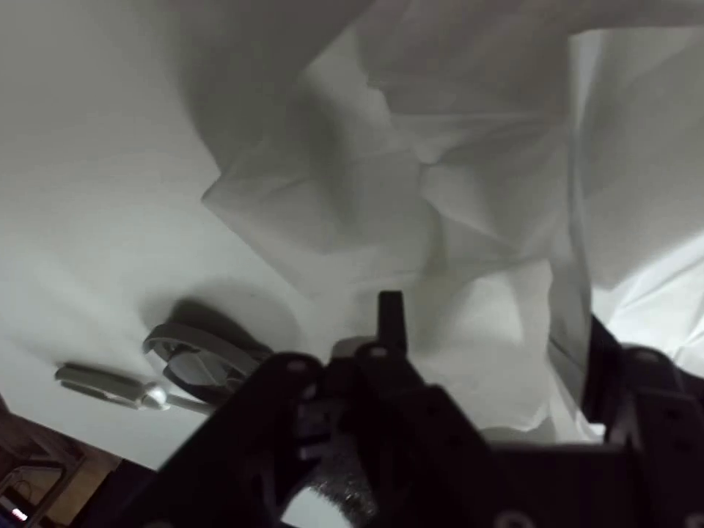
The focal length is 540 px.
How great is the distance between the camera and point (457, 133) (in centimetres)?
19.4

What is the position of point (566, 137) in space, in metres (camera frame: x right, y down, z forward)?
(0.075, -0.045, 0.185)

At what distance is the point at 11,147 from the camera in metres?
0.295

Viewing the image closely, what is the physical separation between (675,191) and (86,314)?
1.171 ft

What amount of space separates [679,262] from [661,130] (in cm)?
5.4

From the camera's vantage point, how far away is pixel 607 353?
0.128 meters

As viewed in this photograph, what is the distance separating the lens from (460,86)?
18.7cm

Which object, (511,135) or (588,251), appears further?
(588,251)

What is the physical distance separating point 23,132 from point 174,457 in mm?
257

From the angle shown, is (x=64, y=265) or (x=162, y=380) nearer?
(x=64, y=265)

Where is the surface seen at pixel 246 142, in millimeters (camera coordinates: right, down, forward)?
(-46, -54, 241)

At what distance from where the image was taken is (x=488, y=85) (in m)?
0.184

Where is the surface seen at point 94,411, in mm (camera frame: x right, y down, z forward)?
(-219, 126, 473)

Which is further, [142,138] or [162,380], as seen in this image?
[162,380]

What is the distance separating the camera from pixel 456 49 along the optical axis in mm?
182

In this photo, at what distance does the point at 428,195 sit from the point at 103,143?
0.167 meters

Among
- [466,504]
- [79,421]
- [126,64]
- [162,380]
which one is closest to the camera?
[466,504]

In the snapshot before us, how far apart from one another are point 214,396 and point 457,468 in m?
0.307

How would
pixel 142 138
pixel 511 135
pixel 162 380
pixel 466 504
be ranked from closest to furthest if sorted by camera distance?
pixel 466 504 < pixel 511 135 < pixel 142 138 < pixel 162 380

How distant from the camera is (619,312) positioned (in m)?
0.222

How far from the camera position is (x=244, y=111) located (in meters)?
0.233

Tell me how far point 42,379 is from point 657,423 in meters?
0.492

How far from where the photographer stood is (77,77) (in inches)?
9.89
